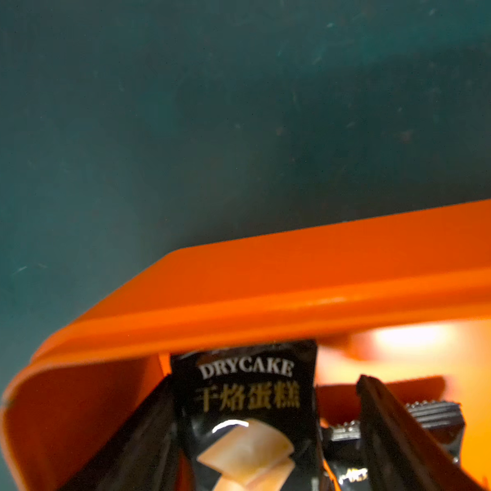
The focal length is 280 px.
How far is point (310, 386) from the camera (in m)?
0.08
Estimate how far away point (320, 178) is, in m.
0.09
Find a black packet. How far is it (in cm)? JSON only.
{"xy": [244, 391], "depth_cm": 7.5}
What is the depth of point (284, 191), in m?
0.10
